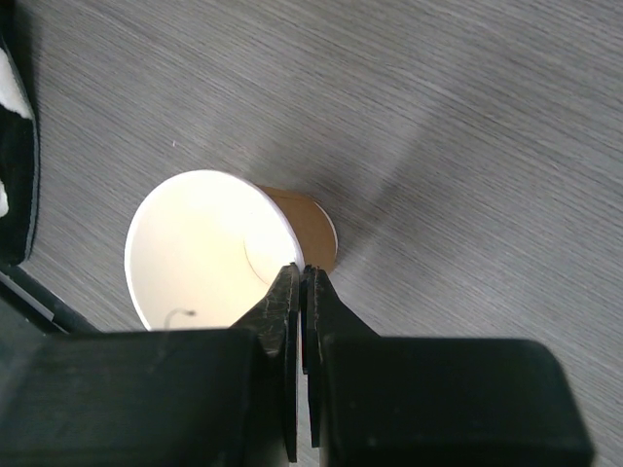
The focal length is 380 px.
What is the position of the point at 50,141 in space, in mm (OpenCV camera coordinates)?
(-205, -71, 294)

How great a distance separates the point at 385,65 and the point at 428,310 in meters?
0.14

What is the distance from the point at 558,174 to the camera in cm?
19.4

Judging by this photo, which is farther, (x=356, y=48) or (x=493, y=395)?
(x=356, y=48)

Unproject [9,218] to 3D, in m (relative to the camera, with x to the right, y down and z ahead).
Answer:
(-0.249, -0.012, 0.309)

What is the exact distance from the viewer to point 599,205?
191 millimetres

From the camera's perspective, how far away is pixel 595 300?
0.20 m

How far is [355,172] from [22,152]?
0.26 m

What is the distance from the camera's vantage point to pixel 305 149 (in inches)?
9.17

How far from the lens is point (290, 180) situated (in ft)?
0.79

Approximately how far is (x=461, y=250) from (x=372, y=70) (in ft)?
0.37

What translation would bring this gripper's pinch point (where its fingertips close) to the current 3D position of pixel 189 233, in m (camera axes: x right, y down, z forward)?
(-0.058, -0.018, 0.037)

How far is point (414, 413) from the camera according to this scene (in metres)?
0.03

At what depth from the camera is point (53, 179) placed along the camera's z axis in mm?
300

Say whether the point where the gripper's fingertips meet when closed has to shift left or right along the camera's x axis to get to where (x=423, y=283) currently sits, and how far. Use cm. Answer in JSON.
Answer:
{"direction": "right", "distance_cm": 6.8}

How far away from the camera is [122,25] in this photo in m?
0.26

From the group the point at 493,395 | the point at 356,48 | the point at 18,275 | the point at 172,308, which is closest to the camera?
the point at 493,395

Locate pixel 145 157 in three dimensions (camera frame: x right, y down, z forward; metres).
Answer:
(-0.119, -0.054, 0.270)

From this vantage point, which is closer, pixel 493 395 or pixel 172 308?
pixel 493 395

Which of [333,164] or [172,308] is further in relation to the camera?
[333,164]

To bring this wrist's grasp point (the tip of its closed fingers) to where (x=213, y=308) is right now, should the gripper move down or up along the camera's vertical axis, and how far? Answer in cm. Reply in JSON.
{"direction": "down", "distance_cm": 2.1}

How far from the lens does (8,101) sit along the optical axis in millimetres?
277

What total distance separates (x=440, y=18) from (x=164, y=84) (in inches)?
6.96

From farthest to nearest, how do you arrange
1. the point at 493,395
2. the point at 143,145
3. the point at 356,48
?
1. the point at 143,145
2. the point at 356,48
3. the point at 493,395

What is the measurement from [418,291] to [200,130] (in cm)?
17.4

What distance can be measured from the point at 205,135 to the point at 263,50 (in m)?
0.07

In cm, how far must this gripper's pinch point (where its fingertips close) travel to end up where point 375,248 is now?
9.1
